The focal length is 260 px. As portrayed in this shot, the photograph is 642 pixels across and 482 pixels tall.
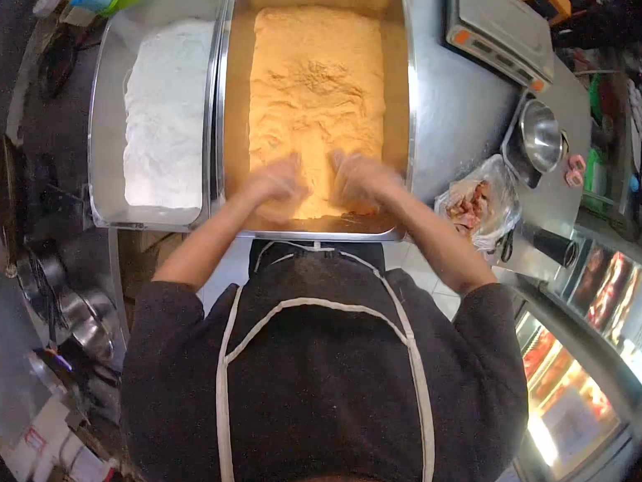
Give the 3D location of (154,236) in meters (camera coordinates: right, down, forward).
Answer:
(-0.658, -0.016, 0.856)

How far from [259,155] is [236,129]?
7.5 cm

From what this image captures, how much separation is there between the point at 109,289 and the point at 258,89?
702 mm

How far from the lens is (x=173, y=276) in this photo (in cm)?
31.1

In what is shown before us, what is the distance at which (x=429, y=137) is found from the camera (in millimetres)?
521

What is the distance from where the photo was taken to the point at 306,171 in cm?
49.6

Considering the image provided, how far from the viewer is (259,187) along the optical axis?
381 millimetres

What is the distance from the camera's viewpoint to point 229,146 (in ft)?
1.55

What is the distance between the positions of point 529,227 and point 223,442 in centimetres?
88.8

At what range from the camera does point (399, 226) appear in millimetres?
406

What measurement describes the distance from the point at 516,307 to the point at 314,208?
1.57 metres

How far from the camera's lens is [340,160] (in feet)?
1.53

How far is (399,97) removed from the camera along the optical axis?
45.6cm

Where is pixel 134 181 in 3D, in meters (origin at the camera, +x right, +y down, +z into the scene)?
(-0.445, -0.143, 0.479)

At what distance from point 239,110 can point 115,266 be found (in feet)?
1.88

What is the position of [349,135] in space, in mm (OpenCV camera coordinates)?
(60, -218, 492)

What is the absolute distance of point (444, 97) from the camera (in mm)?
493
